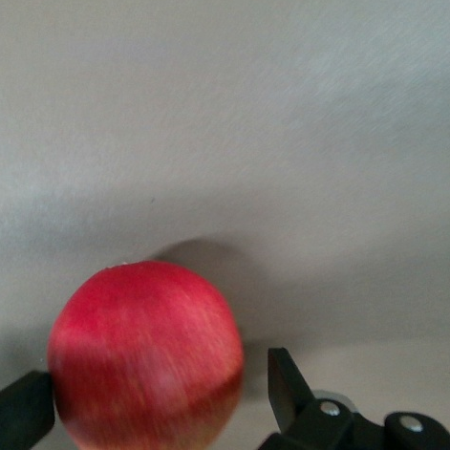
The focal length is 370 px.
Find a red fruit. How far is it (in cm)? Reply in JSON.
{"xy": [146, 353], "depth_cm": 12.5}
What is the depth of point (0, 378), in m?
0.21
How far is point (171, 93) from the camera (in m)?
0.16
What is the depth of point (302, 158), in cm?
16.0
